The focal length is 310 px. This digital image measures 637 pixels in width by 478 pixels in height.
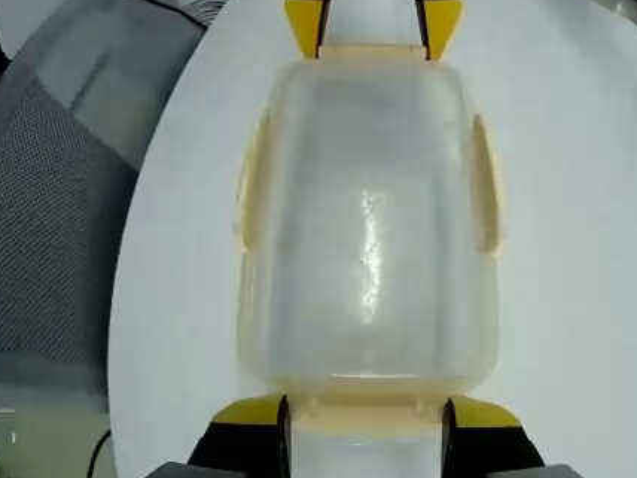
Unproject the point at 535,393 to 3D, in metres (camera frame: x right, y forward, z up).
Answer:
(0.144, 0.158, -0.105)

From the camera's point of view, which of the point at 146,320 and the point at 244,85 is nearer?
the point at 146,320

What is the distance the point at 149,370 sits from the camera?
7.90 inches

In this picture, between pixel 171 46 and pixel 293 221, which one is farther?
pixel 171 46

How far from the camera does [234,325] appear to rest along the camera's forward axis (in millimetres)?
202

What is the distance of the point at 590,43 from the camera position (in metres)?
0.260

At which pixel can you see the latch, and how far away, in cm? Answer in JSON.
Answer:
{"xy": [363, 416], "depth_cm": 10.5}

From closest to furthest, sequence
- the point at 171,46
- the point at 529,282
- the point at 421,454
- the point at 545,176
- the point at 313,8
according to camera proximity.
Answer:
the point at 313,8 < the point at 421,454 < the point at 529,282 < the point at 545,176 < the point at 171,46

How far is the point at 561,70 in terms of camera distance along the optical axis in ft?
0.793

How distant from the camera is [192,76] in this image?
0.952 feet

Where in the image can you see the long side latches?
(482, 188)

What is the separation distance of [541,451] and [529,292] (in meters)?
0.121

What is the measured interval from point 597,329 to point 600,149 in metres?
0.178

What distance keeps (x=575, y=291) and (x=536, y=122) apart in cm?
15.4

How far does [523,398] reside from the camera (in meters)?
0.158

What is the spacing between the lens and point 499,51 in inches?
10.04

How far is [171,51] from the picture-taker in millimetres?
314

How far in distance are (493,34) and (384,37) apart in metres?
0.134

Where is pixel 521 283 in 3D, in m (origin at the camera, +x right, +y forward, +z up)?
(0.139, 0.183, -0.030)
